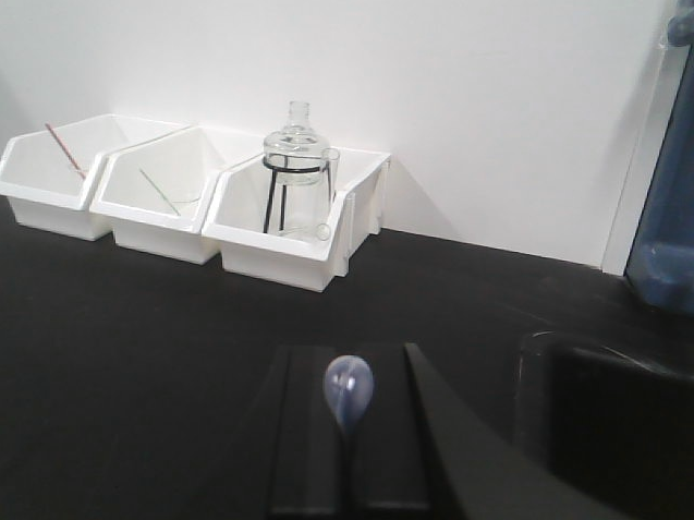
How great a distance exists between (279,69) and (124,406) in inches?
19.27

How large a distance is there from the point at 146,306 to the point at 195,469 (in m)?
0.232

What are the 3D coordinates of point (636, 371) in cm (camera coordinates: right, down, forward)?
(27.1, 10.4, 51.1)

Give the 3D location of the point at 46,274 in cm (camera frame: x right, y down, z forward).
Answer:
(-34.6, 1.6, 62.5)

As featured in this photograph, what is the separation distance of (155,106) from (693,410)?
0.786 meters

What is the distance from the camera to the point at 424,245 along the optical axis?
0.740 metres

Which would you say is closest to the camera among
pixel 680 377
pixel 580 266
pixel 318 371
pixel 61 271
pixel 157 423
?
pixel 318 371

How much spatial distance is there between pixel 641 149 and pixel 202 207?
1.673 feet

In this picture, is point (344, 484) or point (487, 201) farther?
point (487, 201)

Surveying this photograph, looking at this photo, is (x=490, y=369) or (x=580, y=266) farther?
(x=580, y=266)

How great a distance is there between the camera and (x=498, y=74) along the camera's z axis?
25.52 inches

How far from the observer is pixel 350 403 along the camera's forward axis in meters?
0.095

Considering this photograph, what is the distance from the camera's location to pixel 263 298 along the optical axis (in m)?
0.601

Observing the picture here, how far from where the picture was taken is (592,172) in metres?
0.659

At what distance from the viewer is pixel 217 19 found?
735mm

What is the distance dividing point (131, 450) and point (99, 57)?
0.652 meters

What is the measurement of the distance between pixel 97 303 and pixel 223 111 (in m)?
0.354

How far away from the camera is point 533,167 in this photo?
68.0cm

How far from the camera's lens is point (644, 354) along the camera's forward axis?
53.2 cm

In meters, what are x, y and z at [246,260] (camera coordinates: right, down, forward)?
(-0.117, 0.000, 0.627)

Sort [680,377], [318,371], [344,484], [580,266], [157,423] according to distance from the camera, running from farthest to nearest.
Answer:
1. [580,266]
2. [680,377]
3. [157,423]
4. [318,371]
5. [344,484]

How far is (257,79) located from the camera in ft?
2.476

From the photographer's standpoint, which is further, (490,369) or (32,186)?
(32,186)
